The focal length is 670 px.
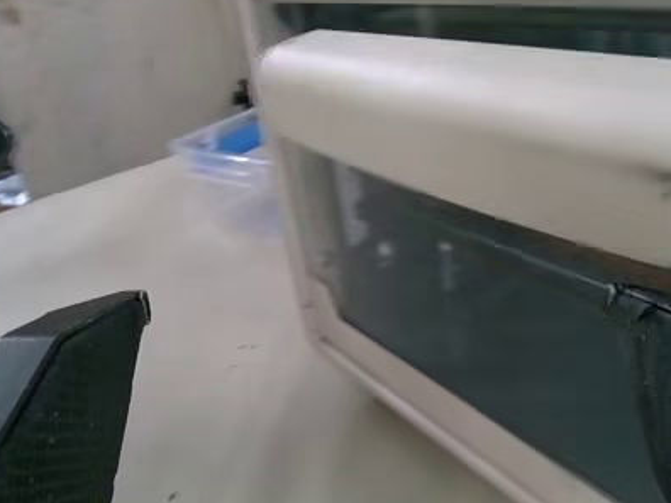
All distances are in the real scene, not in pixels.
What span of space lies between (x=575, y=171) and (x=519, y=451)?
128 millimetres

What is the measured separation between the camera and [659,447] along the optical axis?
0.09m

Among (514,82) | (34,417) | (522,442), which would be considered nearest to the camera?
(34,417)

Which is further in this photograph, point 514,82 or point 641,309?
point 514,82

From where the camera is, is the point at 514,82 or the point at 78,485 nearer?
the point at 78,485

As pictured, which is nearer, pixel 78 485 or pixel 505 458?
pixel 78 485

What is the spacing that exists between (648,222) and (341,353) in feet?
0.64

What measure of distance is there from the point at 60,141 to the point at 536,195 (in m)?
0.85

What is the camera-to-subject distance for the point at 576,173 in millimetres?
118

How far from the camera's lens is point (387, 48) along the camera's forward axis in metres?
0.16

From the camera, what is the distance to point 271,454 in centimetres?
29.5

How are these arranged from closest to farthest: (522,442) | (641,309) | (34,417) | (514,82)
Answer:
1. (34,417)
2. (641,309)
3. (514,82)
4. (522,442)

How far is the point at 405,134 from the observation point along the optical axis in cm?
15.2

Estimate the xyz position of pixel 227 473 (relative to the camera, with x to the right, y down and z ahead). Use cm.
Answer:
(-4.7, 9.6, 28.8)

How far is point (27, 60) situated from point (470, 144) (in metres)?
0.86

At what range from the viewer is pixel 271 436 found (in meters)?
0.31

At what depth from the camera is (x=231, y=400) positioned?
13.08 inches

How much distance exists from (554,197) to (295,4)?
0.15 meters

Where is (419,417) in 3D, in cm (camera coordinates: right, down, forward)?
(3.2, 6.4, 25.6)

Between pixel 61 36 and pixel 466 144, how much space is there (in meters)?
0.86

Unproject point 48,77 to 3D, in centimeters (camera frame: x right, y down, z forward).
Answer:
(-36.6, -22.3, 86.7)

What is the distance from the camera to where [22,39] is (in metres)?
0.86

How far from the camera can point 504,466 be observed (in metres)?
0.22
